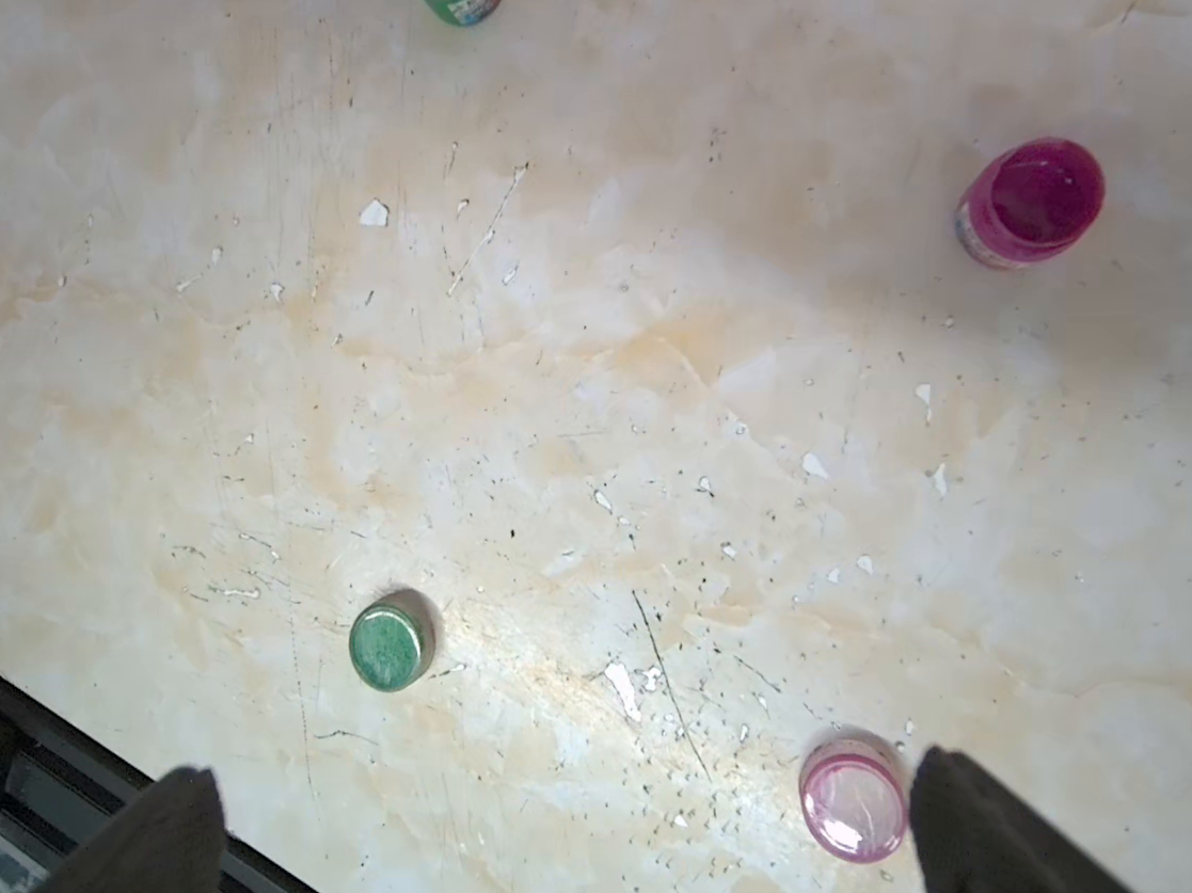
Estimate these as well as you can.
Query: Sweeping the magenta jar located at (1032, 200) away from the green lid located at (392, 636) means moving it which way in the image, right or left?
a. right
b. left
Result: a
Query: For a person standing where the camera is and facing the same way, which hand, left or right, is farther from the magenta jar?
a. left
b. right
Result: a
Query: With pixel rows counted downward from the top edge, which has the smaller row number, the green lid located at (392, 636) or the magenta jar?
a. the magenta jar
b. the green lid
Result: a
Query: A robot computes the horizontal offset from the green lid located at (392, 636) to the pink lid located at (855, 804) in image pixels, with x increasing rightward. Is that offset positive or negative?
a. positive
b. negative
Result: a
